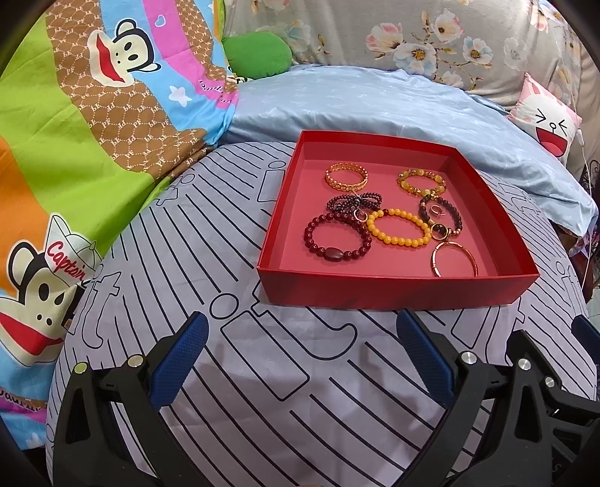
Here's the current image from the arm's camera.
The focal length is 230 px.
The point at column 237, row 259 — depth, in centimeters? 21.5 centimeters from the camera.
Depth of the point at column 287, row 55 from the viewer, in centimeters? 82.4 centimeters or so.
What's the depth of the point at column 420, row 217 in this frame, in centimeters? About 24.1 centimeters.
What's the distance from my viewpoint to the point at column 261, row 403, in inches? It's 5.1 inches away.
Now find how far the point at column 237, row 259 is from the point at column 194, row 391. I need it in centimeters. About 12.7 centimeters.
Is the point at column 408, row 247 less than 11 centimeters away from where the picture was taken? No
